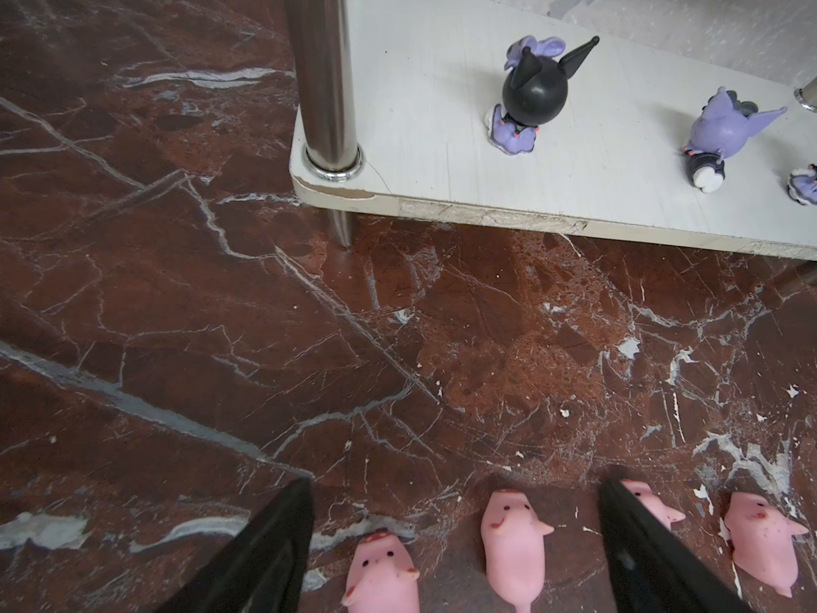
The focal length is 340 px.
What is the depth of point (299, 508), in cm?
8.7
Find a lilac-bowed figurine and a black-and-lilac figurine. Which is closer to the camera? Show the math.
Lilac-bowed figurine: pixel (534, 88), depth ≈ 18.0 cm
Black-and-lilac figurine: pixel (728, 122), depth ≈ 23.3 cm
Compare the depths: 18.0 < 23.3
Answer: lilac-bowed figurine
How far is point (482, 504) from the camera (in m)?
0.195
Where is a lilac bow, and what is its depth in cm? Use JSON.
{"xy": [551, 45], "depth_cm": 18.2}
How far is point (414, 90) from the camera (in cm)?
21.6
